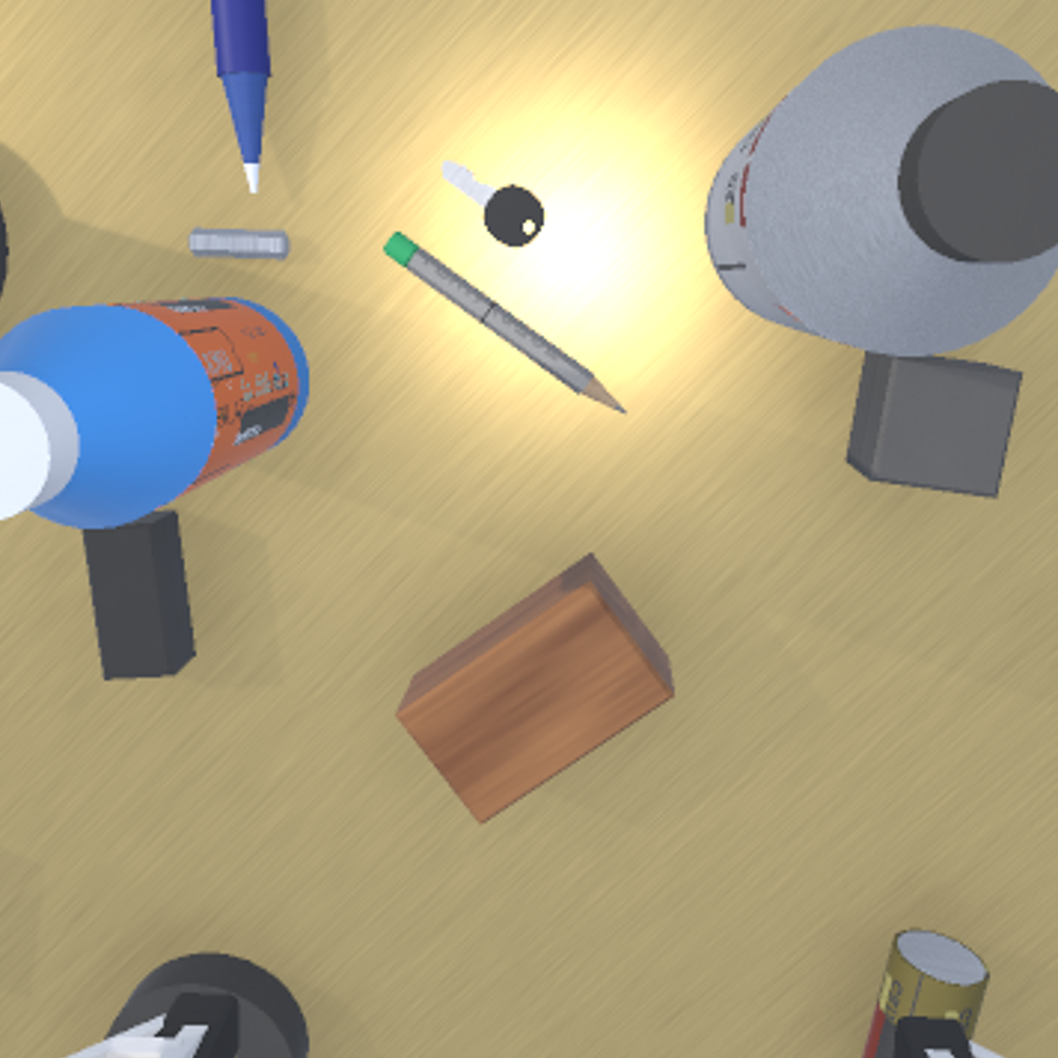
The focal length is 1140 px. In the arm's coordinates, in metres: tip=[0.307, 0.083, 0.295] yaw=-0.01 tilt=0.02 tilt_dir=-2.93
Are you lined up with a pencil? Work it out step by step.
Pencil: pixel (497, 319)
Where the gripper would land: (591, 537)
Offset right in the image ~ -0.033 m
Offset up in the image ~ 0.074 m
Image right, in the arm's axes = (cos(yaw), sin(yaw)) = (cos(-0.01), sin(-0.01)) = (1.000, -0.010)
Image up, in the arm's axes = (-sin(yaw), cos(yaw)) = (0.010, 1.000)
Move = offset right * image right + offset up * image up = -0.033 * (1.000, -0.010) + 0.074 * (0.010, 1.000) = (-0.032, 0.074) m
Target = tip + move = (0.307, 0.083) + (-0.032, 0.074) = (0.275, 0.157) m
Length of the move = sqrt((-0.032)**2 + 0.074**2) = 0.081 m
Lined up (within 0.02 m)? 0.081 >= 0.02, so no
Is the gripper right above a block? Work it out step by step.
Block: pixel (536, 690)
Where the gripper would land: (591, 537)
Offset right in the image ~ -0.017 m
Offset up in the image ~ -0.041 m
Image right, in the arm's axes = (cos(yaw), sin(yaw)) = (cos(-0.01), sin(-0.01)) = (1.000, -0.010)
Image up, in the arm's axes = (-sin(yaw), cos(yaw)) = (0.010, 1.000)
Move = offset right * image right + offset up * image up = -0.017 * (1.000, -0.010) + (-0.041) * (0.010, 1.000) = (-0.017, -0.041) m
Target = tip + move = (0.307, 0.083) + (-0.017, -0.041) = (0.290, 0.042) m
Length of the move = sqrt((-0.017)**2 + (-0.041)**2) = 0.044 m
Lined up (within 0.02 m)? 0.044 >= 0.02, so no
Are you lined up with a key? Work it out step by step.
Key: pixel (500, 206)
Where the gripper would land: (591, 537)
Offset right in the image ~ -0.033 m
Offset up in the image ~ 0.111 m
Image right, in the arm's axes = (cos(yaw), sin(yaw)) = (cos(-0.01), sin(-0.01)) = (1.000, -0.010)
Image up, in the arm's axes = (-sin(yaw), cos(yaw)) = (0.010, 1.000)
Move = offset right * image right + offset up * image up = -0.033 * (1.000, -0.010) + 0.111 * (0.010, 1.000) = (-0.032, 0.111) m
Target = tip + move = (0.307, 0.083) + (-0.032, 0.111) = (0.275, 0.194) m
Length of the move = sqrt((-0.032)**2 + 0.111**2) = 0.116 m
Lined up (within 0.02 m)? 0.116 >= 0.02, so no
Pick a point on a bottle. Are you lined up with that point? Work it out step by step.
Bottle: pixel (952, 188)
Where the gripper would land: (591, 537)
Offset right in the image ~ 0.060 m
Offset up in the image ~ 0.106 m
Image right, in the arm's axes = (cos(yaw), sin(yaw)) = (cos(-0.01), sin(-0.01)) = (1.000, -0.010)
Image up, in the arm's axes = (-sin(yaw), cos(yaw)) = (0.010, 1.000)
Move = offset right * image right + offset up * image up = 0.060 * (1.000, -0.010) + 0.106 * (0.010, 1.000) = (0.061, 0.105) m
Target = tip + move = (0.307, 0.083) + (0.061, 0.105) = (0.368, 0.188) m
Length of the move = sqrt(0.061**2 + 0.105**2) = 0.121 m
Lined up (within 0.02 m)? 0.121 >= 0.02, so no
